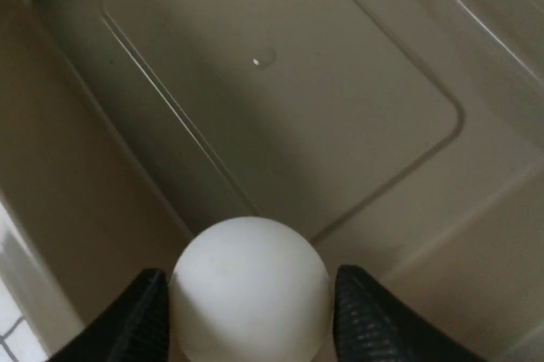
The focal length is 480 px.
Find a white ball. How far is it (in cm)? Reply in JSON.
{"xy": [250, 285], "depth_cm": 10.4}
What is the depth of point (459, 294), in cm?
17.5
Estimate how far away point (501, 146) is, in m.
0.208
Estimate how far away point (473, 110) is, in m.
0.214
